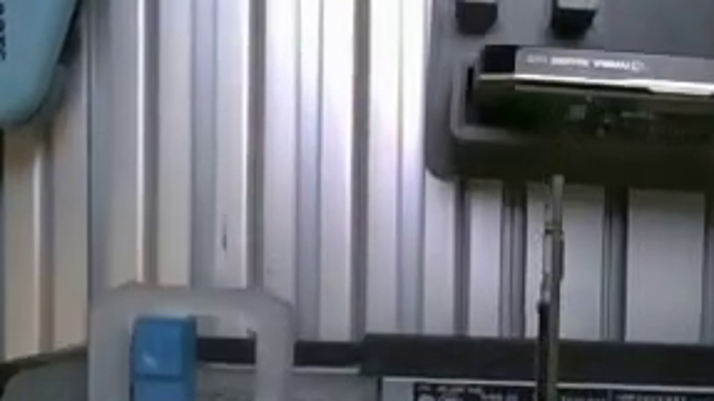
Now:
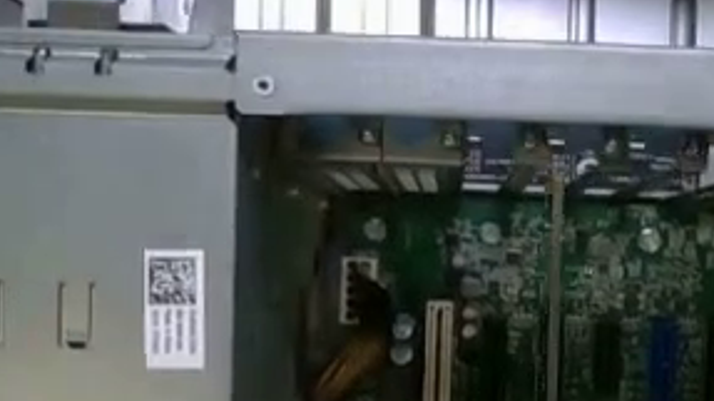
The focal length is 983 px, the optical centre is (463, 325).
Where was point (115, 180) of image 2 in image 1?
out of view
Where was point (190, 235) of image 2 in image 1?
out of view
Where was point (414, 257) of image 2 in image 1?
out of view
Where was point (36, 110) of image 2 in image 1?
out of view
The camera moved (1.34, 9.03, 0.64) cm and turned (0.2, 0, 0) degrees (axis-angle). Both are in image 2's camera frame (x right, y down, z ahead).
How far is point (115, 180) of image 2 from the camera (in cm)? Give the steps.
In image 1: out of view, so can't triangulate
Depth by eye ≈ 20.7 cm
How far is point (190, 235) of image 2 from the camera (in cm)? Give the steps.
In image 1: out of view, so can't triangulate
Depth by eye ≈ 20.8 cm
